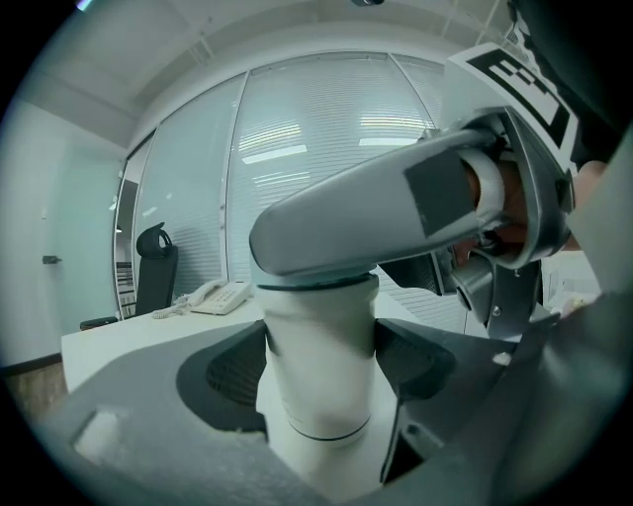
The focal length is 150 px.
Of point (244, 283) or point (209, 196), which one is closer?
point (244, 283)

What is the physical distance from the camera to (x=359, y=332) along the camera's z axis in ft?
0.237

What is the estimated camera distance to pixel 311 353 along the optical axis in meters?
0.069

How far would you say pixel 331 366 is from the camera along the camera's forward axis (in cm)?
7.0

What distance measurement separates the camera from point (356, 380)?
0.245 ft

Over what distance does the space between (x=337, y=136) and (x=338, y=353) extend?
767mm

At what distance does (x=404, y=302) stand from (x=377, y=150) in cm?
65.3

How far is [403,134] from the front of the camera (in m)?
0.547

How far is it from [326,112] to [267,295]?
34.70 inches

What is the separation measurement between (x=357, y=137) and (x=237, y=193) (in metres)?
0.605

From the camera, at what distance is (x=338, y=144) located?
579mm

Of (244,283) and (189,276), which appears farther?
(189,276)

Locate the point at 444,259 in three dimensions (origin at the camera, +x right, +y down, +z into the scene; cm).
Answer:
(9.0, 0.7, 8.9)

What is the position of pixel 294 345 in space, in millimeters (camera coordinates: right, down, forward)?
(-13, 51, 70)

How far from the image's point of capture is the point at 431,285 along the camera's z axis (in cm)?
10.2

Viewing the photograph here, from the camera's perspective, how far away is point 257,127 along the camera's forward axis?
623mm

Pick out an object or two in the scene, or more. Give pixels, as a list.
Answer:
- travel cup [317,416]
